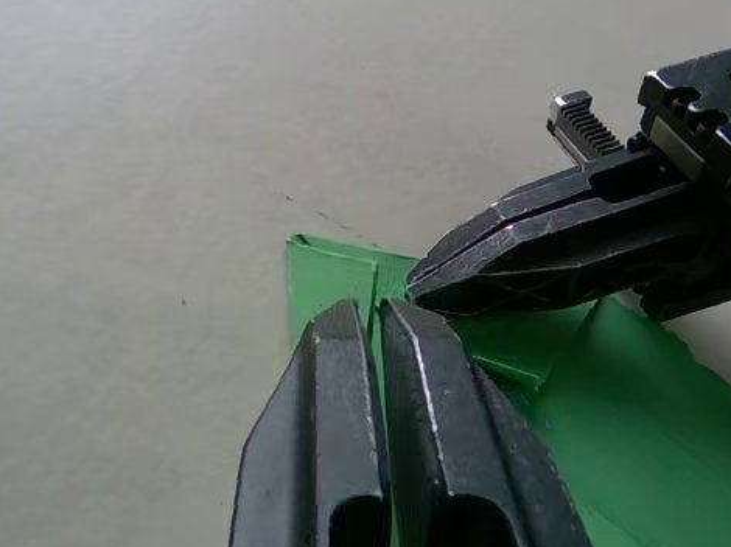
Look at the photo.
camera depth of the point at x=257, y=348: 14 cm
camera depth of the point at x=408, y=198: 19 cm
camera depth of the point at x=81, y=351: 12 cm
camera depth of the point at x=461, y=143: 21 cm
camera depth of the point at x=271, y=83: 20 cm
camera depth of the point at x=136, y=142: 16 cm
